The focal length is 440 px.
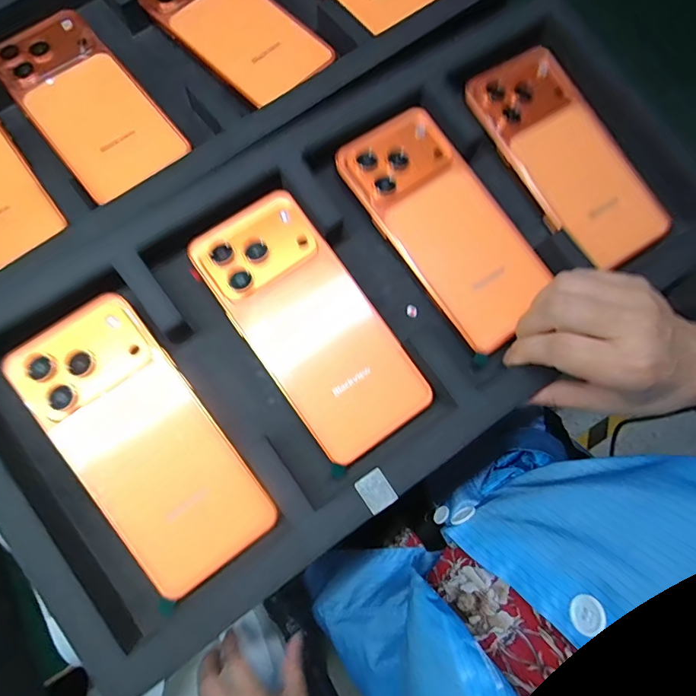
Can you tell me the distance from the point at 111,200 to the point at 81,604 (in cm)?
24.4

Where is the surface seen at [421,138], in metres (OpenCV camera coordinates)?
(0.048, -0.140, 0.309)

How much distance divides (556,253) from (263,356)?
0.650 ft

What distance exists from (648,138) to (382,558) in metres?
0.440

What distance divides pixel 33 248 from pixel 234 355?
146mm

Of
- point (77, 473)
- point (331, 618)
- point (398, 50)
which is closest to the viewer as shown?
point (77, 473)

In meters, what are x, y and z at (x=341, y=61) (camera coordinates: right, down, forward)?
(-0.005, -0.201, 0.328)

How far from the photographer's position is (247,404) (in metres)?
0.261

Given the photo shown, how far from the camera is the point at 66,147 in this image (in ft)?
0.997

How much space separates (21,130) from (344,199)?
0.756 ft

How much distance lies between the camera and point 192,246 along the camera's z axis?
0.879ft

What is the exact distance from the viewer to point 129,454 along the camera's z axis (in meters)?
0.237

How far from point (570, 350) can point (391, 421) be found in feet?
0.344

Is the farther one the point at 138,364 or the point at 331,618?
the point at 331,618

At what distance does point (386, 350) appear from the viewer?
0.881ft

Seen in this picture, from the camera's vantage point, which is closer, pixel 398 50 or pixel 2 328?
pixel 2 328

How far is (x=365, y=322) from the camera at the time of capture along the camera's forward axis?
0.889 feet

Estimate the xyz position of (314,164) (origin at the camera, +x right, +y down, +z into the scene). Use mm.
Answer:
(-22, -115, 289)

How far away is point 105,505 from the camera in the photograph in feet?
0.753

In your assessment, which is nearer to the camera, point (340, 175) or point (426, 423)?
point (426, 423)

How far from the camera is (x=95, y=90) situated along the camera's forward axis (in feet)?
1.044

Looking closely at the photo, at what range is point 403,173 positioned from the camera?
0.300 metres

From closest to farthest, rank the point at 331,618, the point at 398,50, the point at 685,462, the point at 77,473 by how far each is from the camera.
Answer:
1. the point at 77,473
2. the point at 685,462
3. the point at 398,50
4. the point at 331,618
